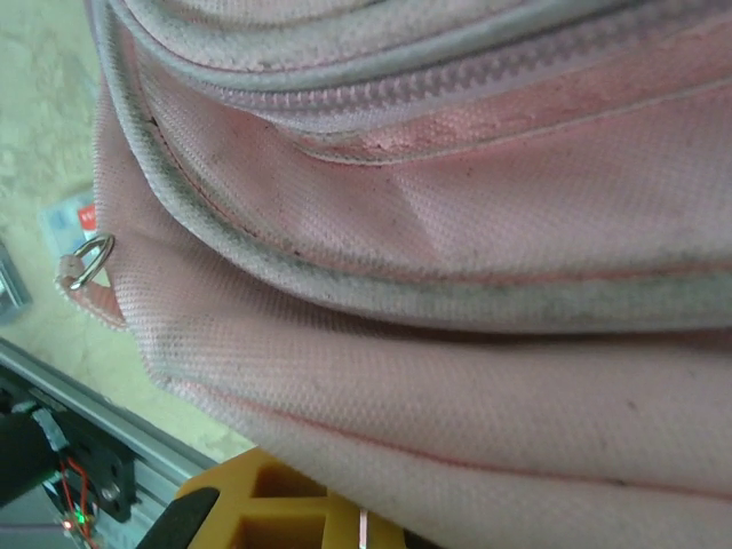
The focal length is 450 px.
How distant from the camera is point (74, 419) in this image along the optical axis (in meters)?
0.35

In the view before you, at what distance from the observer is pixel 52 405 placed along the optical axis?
36.4 cm

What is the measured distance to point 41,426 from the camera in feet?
1.19

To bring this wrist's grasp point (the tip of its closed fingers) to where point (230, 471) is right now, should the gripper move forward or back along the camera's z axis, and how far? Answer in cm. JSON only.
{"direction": "back", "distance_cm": 2.6}

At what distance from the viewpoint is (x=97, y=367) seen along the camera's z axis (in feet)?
1.07

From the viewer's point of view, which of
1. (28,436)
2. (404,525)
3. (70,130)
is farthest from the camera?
(28,436)

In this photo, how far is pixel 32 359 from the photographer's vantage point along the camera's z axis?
0.38 m

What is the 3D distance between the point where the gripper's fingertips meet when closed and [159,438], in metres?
0.27

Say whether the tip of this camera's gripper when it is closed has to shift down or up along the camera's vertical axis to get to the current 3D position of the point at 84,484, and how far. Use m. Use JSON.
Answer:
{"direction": "down", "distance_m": 0.135}

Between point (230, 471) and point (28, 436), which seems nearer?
point (230, 471)

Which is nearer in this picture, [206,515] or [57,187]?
[206,515]

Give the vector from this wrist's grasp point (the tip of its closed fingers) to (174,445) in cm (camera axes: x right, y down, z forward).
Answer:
(-13.3, 8.2, 21.0)

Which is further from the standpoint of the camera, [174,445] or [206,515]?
[174,445]

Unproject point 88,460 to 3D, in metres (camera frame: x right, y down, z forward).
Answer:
(-0.221, 0.148, 0.349)

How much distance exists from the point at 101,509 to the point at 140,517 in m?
0.04

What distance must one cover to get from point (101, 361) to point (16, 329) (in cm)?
11.9

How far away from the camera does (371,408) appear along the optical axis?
0.07 metres

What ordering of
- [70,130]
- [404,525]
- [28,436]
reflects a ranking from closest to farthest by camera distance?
1. [404,525]
2. [70,130]
3. [28,436]

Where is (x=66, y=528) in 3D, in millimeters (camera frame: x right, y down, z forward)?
(-267, 227, 392)

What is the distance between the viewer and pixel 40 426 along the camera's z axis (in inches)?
14.22

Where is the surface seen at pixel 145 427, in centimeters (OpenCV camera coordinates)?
(-15.8, 11.0, 31.6)

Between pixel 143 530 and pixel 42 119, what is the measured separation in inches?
12.31

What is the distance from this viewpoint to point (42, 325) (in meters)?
0.35

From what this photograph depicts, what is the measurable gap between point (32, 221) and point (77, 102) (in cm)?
11.0

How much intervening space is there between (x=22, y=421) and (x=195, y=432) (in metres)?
0.18

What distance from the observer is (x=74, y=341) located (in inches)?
13.06

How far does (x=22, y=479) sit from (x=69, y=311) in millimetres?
129
